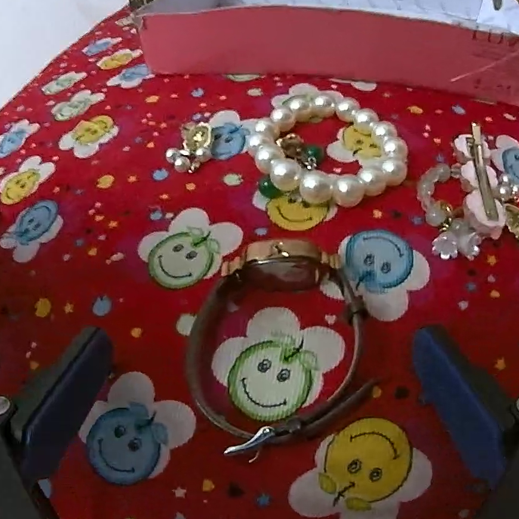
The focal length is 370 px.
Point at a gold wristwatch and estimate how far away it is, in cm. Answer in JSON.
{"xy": [278, 264], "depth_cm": 11.5}
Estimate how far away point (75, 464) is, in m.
0.090
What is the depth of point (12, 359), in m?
0.115
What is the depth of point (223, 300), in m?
0.125
